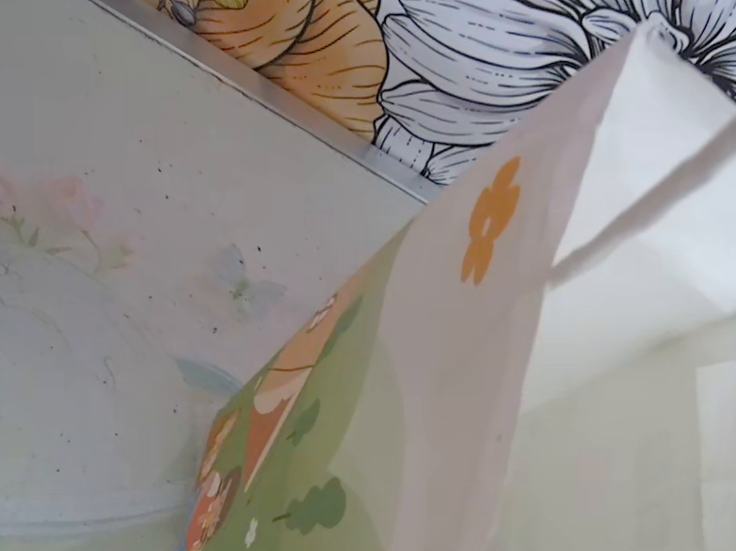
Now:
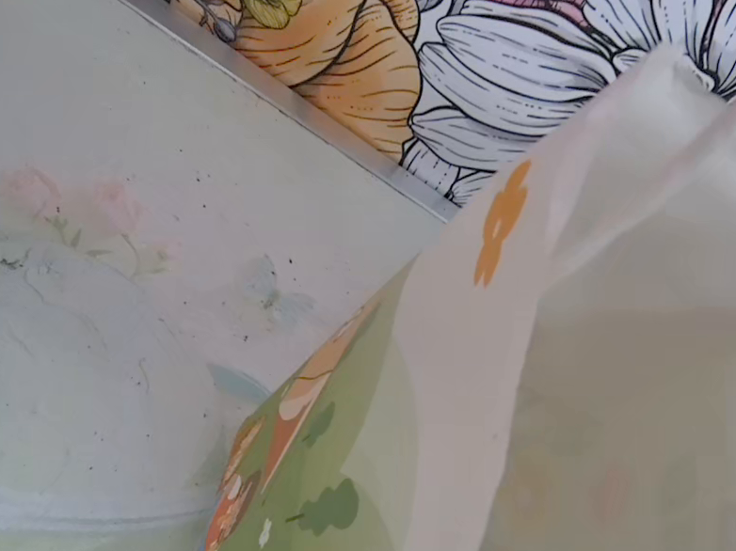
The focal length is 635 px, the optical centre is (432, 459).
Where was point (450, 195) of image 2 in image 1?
[426, 172]
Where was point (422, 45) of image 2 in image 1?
[385, 17]
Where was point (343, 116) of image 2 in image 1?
[311, 96]
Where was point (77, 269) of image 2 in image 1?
[36, 268]
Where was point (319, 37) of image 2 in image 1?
[280, 15]
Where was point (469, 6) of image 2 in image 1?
out of view
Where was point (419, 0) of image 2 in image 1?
out of view
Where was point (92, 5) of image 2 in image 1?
out of view
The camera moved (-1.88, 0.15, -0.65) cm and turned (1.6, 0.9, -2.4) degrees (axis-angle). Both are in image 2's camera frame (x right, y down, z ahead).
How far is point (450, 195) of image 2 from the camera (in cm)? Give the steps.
Same point in image 1: (426, 172)
Lens distortion: small, but non-square pixels can throw off triangulation
Depth ≈ 51.2 cm
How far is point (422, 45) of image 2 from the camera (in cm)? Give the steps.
Same point in image 1: (385, 17)
Lens distortion: small, but non-square pixels can throw off triangulation
Depth ≈ 41.3 cm
